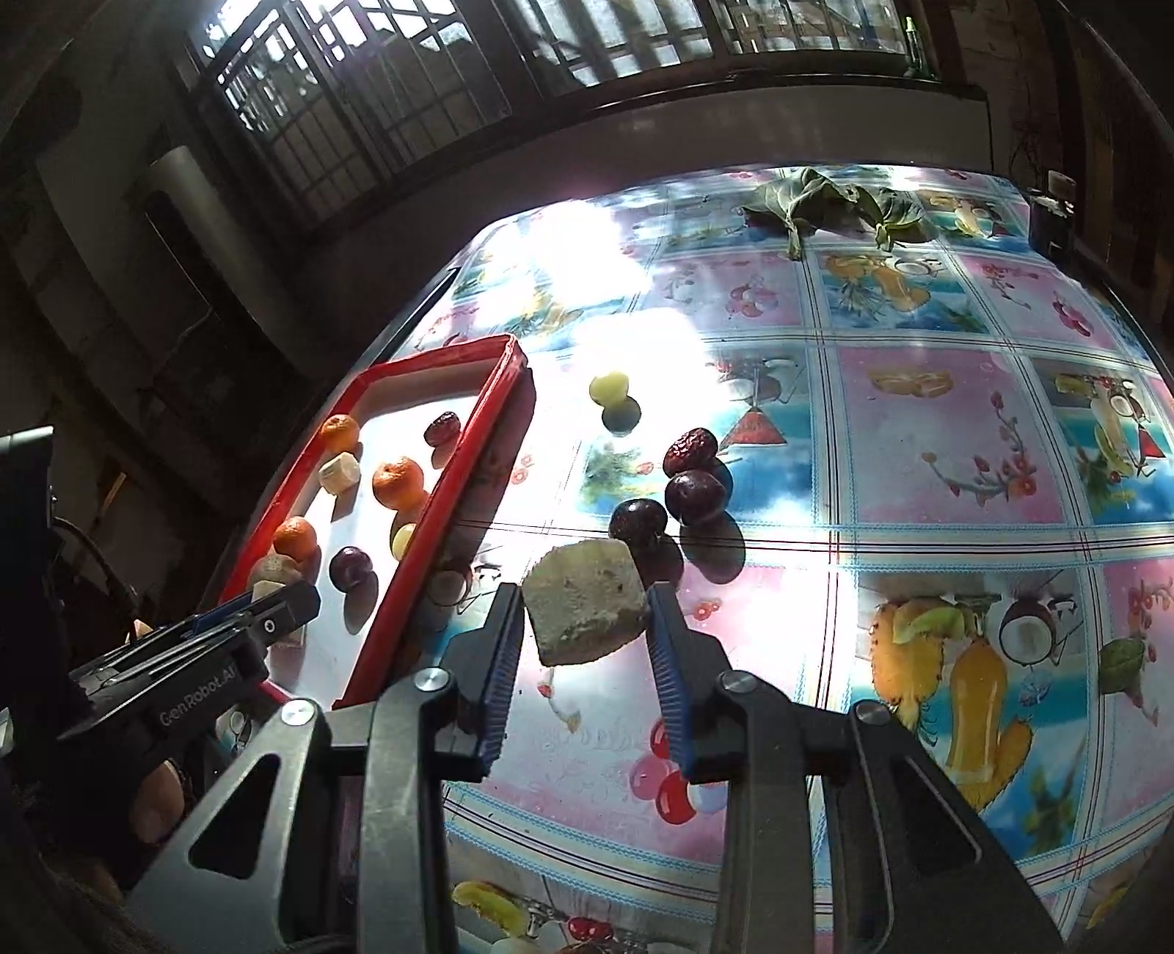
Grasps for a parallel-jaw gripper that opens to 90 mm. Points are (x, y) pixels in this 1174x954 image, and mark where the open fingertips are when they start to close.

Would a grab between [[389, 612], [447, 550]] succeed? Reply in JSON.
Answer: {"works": false, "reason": "misses"}

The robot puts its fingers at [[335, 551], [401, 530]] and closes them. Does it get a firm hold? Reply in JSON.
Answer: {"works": false, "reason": "misses"}

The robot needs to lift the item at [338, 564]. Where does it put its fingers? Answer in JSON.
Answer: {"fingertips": [[335, 601], [384, 547]]}

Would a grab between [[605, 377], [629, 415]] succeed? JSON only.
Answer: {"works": true}

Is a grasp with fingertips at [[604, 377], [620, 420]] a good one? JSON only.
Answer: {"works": true}

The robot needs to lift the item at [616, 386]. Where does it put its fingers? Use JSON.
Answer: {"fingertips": [[585, 412], [641, 382]]}

